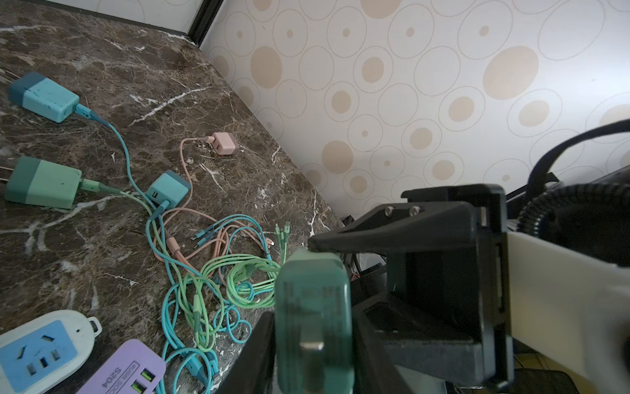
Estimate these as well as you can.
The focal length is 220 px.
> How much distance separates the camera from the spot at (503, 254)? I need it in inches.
4.5 inches
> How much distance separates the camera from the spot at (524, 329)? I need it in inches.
4.2 inches
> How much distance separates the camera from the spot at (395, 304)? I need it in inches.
5.9 inches
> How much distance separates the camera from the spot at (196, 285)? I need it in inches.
11.1 inches
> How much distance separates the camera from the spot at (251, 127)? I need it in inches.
24.1 inches
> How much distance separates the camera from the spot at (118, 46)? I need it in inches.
16.6 inches
